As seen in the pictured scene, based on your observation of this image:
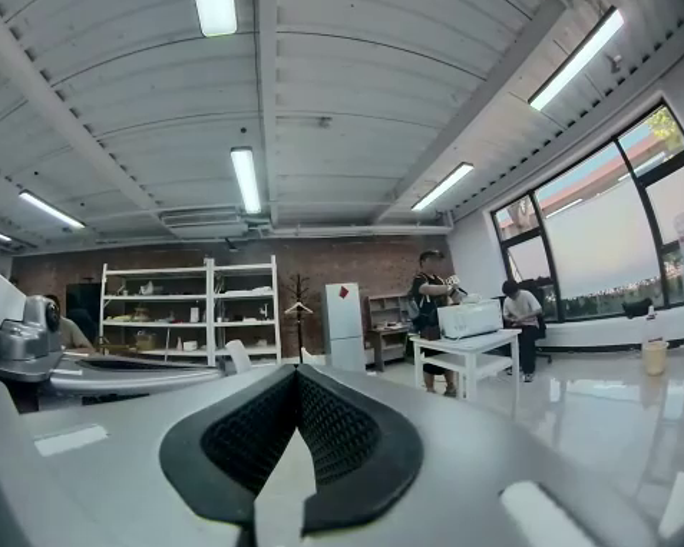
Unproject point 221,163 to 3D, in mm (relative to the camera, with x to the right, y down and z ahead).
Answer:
(-1369, -1284, 2086)

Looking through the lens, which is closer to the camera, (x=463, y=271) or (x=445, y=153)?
(x=445, y=153)

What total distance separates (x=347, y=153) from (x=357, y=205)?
4.546ft

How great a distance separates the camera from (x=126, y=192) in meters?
1.84

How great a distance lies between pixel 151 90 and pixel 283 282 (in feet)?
10.53

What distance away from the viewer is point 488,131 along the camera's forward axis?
2138 millimetres

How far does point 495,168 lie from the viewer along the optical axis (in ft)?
9.66

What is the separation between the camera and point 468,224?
4234 millimetres

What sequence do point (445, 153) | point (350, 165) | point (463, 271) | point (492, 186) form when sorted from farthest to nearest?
point (463, 271) > point (492, 186) > point (350, 165) > point (445, 153)

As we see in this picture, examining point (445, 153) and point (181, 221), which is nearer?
point (445, 153)

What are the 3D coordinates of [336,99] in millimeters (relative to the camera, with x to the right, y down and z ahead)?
(7, -1520, 1586)

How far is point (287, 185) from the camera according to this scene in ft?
9.21

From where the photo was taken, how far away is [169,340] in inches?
110.32

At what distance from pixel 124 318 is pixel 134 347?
534mm

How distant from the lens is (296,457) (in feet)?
4.49

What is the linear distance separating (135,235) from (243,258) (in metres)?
2.40

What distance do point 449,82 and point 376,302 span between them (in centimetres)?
339.0

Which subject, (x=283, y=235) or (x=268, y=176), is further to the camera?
(x=283, y=235)

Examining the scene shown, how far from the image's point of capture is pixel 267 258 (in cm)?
369.5

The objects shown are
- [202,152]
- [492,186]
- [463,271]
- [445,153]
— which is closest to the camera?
[202,152]

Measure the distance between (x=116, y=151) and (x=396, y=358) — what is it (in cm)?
516.9

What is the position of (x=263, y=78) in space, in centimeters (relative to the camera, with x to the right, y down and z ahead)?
(-47.0, -130.4, 105.7)

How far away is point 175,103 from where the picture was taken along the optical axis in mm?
1173
